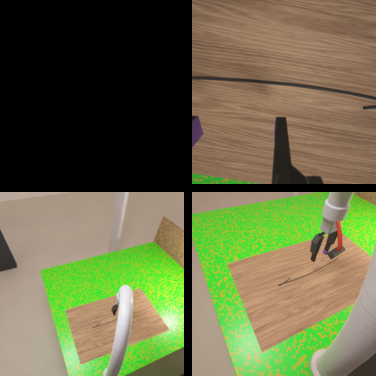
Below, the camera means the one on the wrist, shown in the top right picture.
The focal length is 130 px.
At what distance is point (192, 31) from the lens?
140 mm

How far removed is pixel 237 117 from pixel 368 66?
177 mm

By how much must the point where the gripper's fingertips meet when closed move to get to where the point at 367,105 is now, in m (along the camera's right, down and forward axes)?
(0.147, -0.012, 0.056)

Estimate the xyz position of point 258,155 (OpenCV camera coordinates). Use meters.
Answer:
(-0.041, 0.104, 0.213)

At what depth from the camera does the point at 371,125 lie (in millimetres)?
183

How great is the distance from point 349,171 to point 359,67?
0.177 metres

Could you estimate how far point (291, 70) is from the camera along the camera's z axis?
0.506ft

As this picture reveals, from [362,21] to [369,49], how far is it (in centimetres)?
3.0

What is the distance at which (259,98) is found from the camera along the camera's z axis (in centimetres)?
17.1

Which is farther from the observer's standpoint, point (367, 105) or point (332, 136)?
point (332, 136)

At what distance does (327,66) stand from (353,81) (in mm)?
38

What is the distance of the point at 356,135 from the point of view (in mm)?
191

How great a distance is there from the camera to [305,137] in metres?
0.195

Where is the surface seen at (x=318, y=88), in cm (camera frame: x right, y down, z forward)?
(4.1, -0.4, 15.8)

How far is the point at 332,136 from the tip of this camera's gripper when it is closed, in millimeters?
140

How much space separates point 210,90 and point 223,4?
0.326 feet

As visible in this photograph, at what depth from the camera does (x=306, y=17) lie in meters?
0.132

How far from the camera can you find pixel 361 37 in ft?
0.453

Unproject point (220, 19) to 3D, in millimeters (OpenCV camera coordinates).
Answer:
(-65, -74, 134)

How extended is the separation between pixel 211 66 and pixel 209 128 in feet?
0.311

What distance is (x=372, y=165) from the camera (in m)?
0.215
